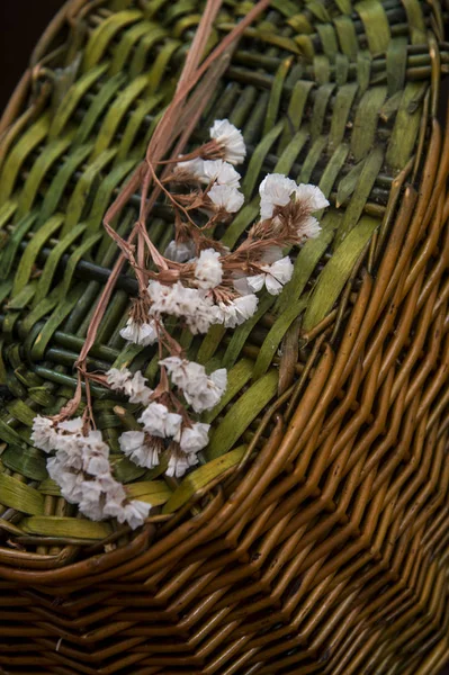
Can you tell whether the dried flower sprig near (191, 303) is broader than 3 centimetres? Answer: Yes.
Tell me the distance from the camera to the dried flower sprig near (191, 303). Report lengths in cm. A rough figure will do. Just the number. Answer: 33
